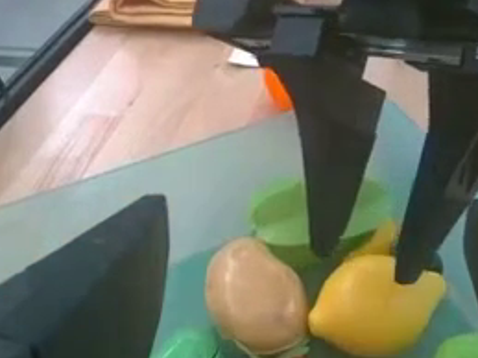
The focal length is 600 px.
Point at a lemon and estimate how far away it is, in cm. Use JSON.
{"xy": [370, 314], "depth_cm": 24.6}
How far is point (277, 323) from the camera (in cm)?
25.3
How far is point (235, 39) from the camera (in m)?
0.251
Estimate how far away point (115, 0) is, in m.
0.529
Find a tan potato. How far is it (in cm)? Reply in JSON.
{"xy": [255, 298], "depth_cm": 26.0}
